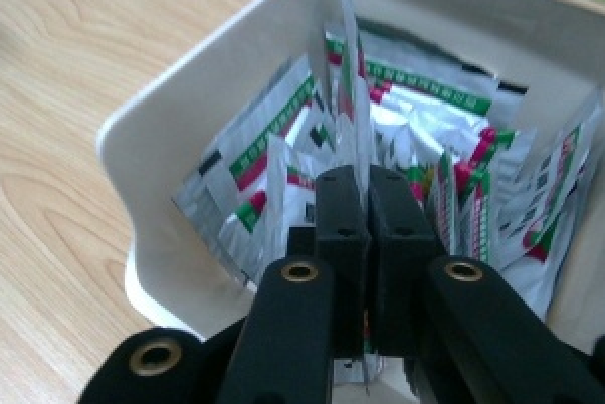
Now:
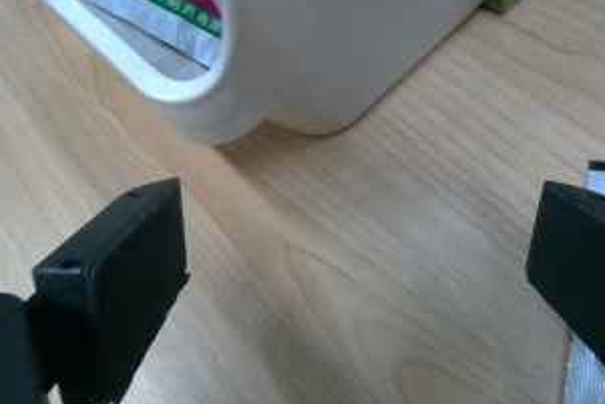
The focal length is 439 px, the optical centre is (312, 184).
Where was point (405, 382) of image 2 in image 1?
out of view
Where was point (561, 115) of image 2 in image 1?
out of view
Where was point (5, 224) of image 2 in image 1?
out of view
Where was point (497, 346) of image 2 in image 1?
out of view
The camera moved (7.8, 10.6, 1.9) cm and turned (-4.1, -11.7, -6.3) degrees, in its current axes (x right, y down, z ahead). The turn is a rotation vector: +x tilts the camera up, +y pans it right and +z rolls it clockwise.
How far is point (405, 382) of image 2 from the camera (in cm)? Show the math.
Match in image 1: out of view, so can't triangulate
Depth ≈ 11.2 cm
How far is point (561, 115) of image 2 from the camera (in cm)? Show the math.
Match in image 1: out of view, so can't triangulate
Depth ≈ 15.1 cm
